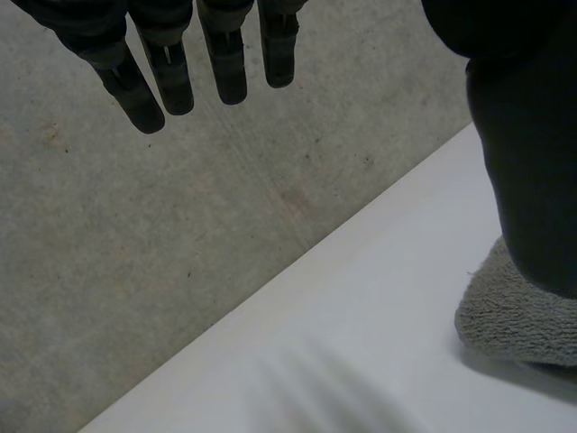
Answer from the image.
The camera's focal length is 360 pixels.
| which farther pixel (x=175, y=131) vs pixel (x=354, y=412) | Pixel (x=175, y=131) |
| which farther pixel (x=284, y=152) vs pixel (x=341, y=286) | Pixel (x=284, y=152) |
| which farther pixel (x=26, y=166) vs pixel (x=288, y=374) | Pixel (x=26, y=166) |
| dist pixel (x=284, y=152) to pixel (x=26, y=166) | 414 mm |
